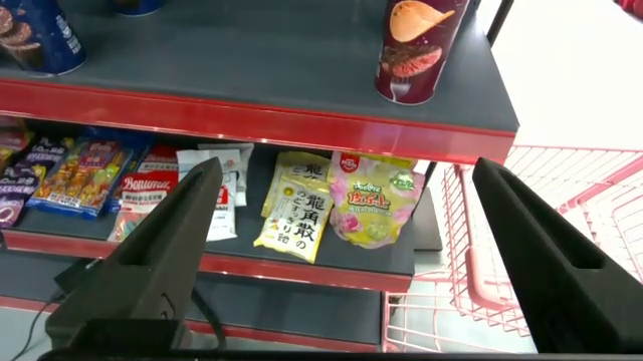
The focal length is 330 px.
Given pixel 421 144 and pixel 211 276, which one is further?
pixel 211 276

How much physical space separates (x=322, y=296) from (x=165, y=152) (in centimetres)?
61.2

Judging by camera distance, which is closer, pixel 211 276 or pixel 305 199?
pixel 305 199

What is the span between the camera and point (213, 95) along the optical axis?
0.340 m

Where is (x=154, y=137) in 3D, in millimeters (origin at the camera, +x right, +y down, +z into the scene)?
(-414, -110, 828)

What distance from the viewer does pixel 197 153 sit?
74.2 centimetres

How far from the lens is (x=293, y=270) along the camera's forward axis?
2.213 feet

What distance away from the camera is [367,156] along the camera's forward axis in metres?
0.591

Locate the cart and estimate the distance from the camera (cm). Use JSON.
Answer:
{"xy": [489, 291], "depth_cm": 42.5}

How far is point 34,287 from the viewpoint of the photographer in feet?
3.248

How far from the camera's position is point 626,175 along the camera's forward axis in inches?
25.30

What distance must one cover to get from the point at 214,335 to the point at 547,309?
3.530 ft

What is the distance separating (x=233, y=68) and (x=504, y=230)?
339 millimetres

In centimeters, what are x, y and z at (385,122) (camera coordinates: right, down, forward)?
(6.8, -5.9, 33.3)

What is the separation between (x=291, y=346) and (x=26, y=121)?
3.090 feet

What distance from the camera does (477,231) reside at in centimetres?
48.8

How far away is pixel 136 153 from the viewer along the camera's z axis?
2.595 feet

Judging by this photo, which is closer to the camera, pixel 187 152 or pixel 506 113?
pixel 506 113
